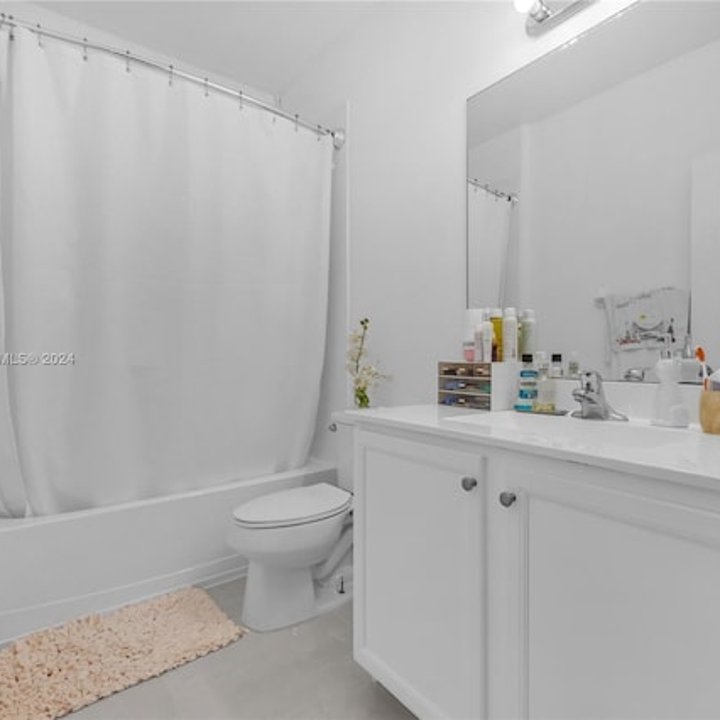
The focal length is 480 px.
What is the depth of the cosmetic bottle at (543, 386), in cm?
140.1
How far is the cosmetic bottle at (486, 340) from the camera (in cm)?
148.7
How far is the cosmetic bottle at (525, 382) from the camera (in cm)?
142.8
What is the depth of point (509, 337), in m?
1.471
